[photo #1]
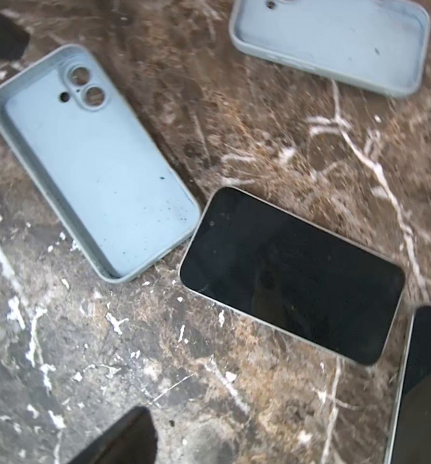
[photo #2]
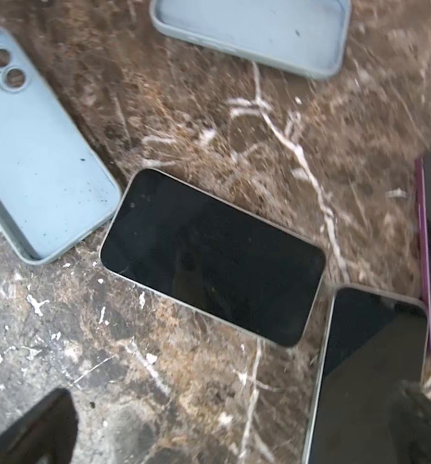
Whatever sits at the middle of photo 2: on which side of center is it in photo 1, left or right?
right

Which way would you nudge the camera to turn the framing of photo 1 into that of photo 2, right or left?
right

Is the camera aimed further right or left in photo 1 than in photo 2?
left

